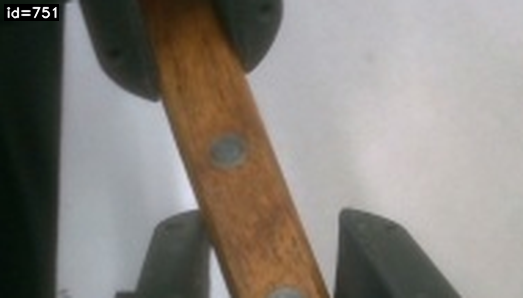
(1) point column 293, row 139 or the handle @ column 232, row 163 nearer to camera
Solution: the handle @ column 232, row 163
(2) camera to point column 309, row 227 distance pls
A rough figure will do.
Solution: around 6 inches
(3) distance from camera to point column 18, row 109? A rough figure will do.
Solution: around 9 inches
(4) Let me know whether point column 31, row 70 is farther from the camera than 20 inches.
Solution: no
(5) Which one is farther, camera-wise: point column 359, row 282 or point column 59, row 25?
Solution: point column 59, row 25
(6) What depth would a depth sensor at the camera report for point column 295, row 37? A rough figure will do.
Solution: around 7 inches
